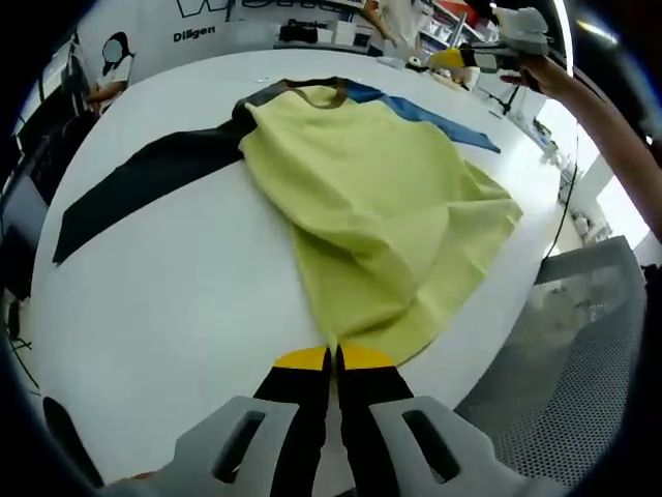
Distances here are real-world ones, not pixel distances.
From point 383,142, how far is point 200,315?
266 mm

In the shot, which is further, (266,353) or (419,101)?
(419,101)

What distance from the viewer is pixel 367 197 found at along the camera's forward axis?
187mm

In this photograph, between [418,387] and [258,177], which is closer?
[418,387]

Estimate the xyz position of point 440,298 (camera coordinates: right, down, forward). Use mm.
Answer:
(80, 38, 153)

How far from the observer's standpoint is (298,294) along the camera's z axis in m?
0.14

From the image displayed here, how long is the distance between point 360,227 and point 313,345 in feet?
0.26

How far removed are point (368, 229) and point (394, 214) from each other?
0.05 metres

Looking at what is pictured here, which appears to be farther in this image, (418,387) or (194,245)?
(194,245)

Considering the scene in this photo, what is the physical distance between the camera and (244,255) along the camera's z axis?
144mm

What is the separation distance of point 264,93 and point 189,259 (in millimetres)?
244

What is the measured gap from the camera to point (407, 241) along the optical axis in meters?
0.14

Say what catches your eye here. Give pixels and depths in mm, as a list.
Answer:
- garment (372, 206): 181 mm
- table (186, 300): 118 mm

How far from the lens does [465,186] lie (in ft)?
0.76

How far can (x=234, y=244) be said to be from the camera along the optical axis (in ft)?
0.48

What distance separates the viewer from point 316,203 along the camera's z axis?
0.16 meters

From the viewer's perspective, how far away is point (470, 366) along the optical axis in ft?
0.42

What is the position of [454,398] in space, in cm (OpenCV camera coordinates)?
(8.6, 10.8, 11.4)
